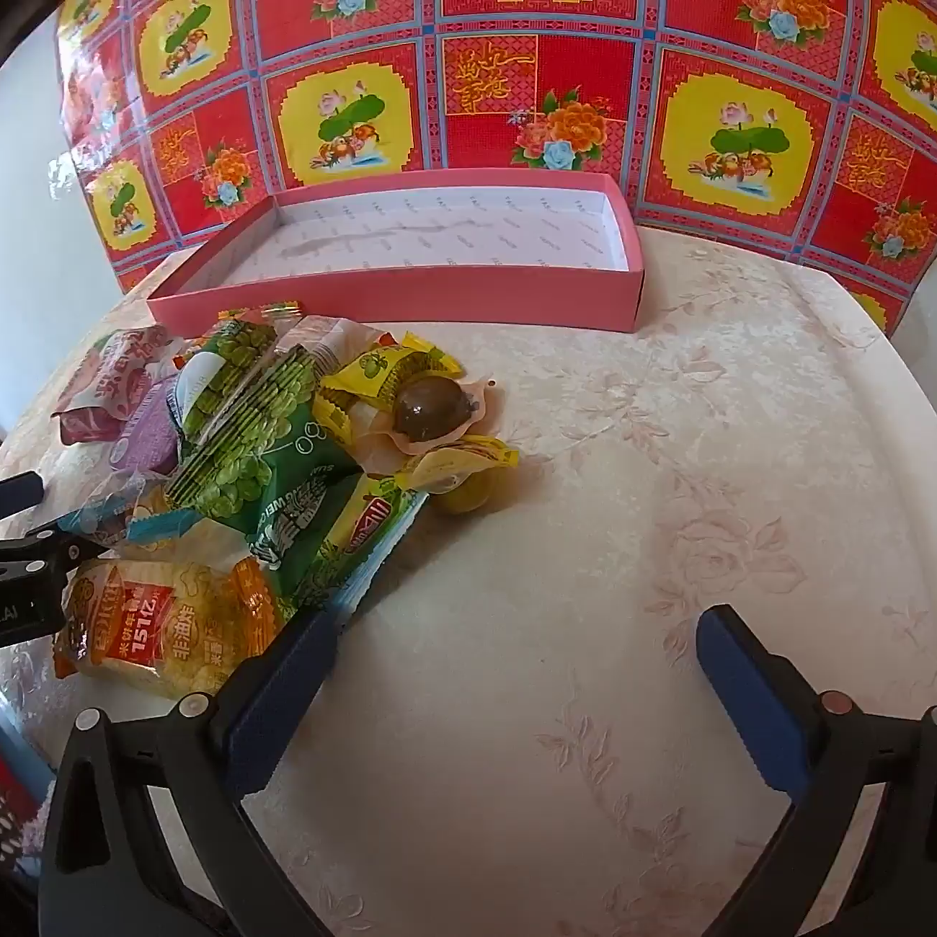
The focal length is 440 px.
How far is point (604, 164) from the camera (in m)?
0.257
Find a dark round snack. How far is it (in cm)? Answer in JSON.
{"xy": [431, 404], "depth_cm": 14.3}
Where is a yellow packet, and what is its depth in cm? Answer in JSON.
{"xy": [435, 473], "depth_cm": 11.2}
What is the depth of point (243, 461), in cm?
9.7
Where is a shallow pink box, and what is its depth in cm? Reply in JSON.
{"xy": [439, 245], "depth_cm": 24.7}
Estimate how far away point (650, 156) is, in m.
0.245
